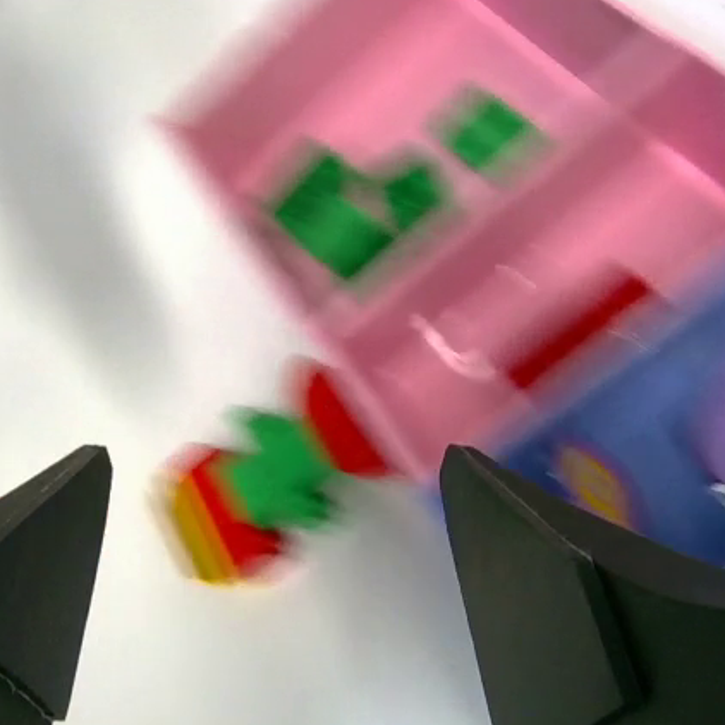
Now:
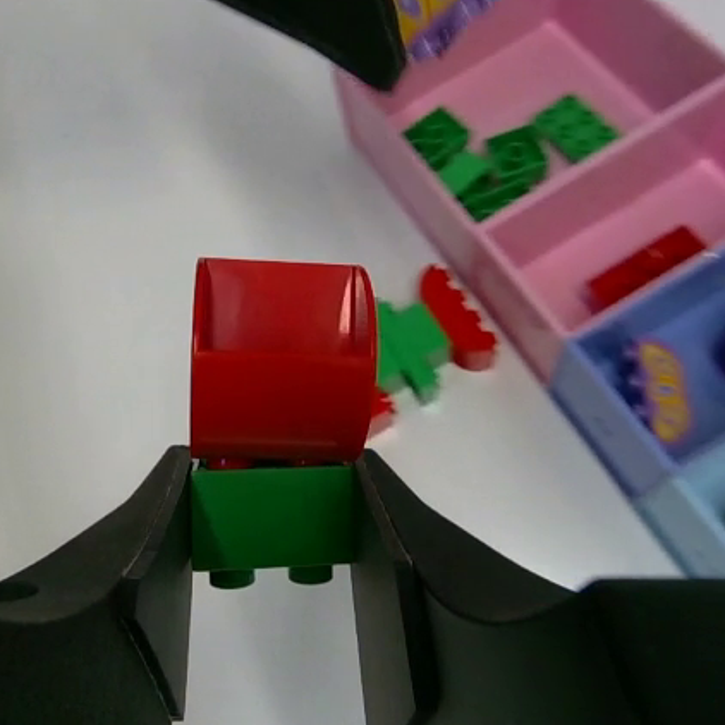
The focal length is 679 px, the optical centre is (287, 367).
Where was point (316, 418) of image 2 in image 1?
moved
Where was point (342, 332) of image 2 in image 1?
moved
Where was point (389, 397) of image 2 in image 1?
[281, 531]
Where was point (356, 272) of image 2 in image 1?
moved
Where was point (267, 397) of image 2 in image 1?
moved
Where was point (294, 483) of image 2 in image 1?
moved
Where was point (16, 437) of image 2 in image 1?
out of view
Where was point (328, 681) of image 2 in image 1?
out of view
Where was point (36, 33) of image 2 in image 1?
out of view
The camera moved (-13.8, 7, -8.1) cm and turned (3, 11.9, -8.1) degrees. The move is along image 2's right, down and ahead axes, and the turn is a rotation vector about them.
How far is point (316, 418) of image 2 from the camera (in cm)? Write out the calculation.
In image 1: it moved, so can't triangulate
Depth by eye ≈ 12.3 cm
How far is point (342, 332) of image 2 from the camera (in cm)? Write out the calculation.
In image 1: it moved, so can't triangulate
Depth by eye ≈ 12.2 cm
